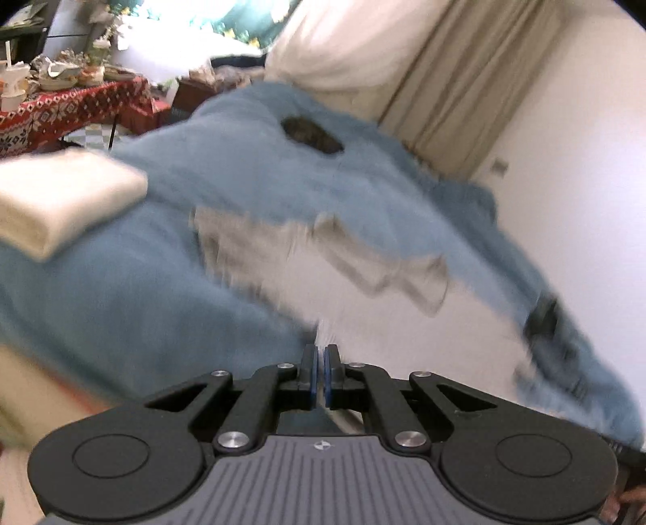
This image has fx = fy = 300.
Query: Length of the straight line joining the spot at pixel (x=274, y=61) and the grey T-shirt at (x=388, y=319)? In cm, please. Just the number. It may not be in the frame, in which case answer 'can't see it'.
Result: 185.0
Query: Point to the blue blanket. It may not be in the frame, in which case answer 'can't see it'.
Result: (x=121, y=291)
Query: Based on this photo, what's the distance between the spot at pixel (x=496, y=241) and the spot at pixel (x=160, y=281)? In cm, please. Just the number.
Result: 140.1
